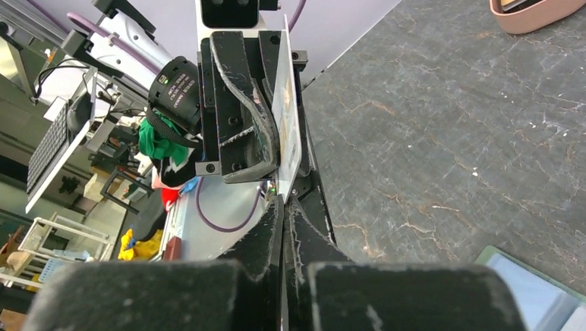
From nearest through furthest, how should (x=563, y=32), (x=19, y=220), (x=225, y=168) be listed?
(x=225, y=168), (x=563, y=32), (x=19, y=220)

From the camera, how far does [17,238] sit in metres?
3.940

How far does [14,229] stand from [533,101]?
537.9 centimetres

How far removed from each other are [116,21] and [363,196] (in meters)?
0.396

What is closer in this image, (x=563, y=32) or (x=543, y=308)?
(x=543, y=308)

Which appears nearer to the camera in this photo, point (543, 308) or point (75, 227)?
point (543, 308)

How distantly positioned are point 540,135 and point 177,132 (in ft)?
1.247

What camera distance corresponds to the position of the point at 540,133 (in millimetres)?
358

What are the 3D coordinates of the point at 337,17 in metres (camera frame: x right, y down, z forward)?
(0.106, -0.355, 0.782)

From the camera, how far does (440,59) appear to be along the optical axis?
1.726ft

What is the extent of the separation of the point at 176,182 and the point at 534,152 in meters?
0.903

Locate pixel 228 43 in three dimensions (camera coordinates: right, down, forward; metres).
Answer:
(-0.042, -0.079, 0.211)

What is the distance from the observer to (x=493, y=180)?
36.9cm

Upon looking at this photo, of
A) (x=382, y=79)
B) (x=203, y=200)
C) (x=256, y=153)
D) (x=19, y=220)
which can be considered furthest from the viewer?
(x=19, y=220)

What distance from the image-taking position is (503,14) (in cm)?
42.6

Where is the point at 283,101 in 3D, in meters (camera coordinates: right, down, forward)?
(-0.004, -0.026, 0.136)

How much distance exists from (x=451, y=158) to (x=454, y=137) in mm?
33

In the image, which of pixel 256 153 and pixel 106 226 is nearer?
pixel 256 153

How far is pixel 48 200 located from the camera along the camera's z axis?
4547 mm

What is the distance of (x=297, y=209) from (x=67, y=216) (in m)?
5.592

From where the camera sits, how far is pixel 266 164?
0.151 metres

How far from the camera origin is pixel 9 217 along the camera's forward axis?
13.318 feet

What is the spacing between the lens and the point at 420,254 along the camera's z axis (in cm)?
38.6
